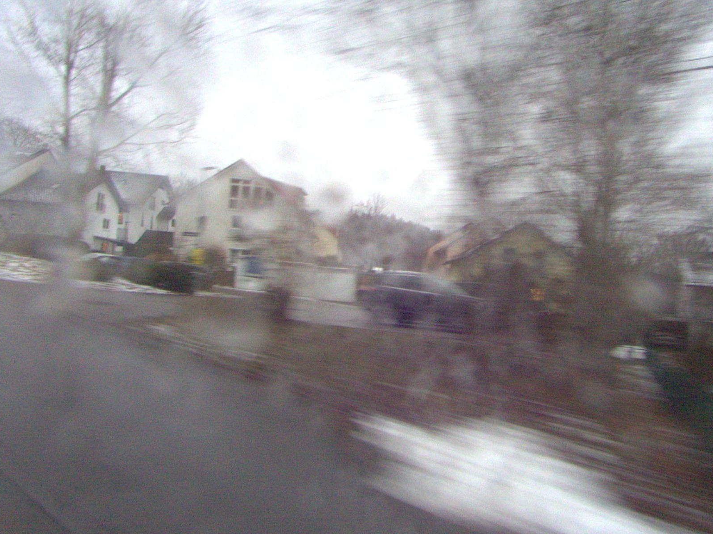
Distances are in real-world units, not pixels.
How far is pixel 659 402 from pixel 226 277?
60.8 ft

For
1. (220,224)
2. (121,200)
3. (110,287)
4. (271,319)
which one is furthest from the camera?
(121,200)

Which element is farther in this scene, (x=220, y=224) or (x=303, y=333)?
(x=220, y=224)

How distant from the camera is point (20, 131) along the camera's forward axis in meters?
24.5

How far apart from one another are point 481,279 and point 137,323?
6708mm

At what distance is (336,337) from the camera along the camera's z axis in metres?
8.27

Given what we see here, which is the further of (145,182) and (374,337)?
(145,182)

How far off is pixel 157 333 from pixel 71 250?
18659mm

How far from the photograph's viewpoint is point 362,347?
7.56 meters

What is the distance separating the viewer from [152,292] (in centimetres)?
1649

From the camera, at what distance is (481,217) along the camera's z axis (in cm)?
600

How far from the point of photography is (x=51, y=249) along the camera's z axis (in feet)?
72.5

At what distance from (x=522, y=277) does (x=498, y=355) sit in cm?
178

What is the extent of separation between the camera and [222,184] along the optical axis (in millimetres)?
40109

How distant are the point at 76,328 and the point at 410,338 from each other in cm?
568

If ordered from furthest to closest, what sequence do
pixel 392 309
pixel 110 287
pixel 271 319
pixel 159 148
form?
pixel 159 148 > pixel 110 287 > pixel 392 309 > pixel 271 319

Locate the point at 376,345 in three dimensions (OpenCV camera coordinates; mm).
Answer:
(365, 1334, 7671)

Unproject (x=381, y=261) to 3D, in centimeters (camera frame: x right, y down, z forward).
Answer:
(280, -56, 4860)

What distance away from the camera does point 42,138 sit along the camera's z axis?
22.7 m

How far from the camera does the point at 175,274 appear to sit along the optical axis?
17.7 m

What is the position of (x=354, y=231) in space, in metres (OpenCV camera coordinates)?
(-0.02, -0.85, 10.99)

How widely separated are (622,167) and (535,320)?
5.27 m
